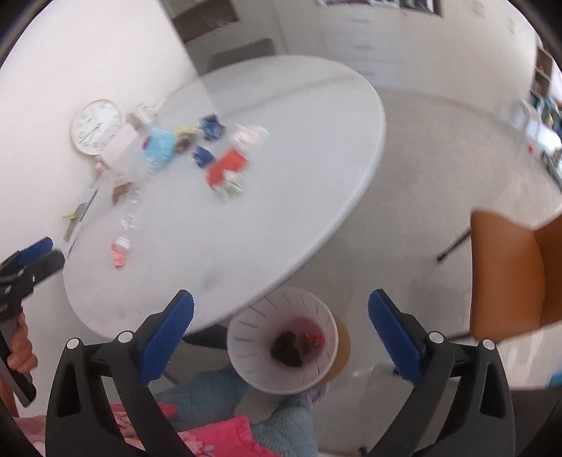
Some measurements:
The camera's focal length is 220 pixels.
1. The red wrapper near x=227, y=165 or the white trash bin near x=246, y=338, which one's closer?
red wrapper
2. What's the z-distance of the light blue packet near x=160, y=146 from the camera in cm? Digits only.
45.5
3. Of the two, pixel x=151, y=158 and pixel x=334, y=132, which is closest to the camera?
pixel x=334, y=132
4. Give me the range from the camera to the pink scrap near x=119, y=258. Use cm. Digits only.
34.4
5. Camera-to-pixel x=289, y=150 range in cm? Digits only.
37.0
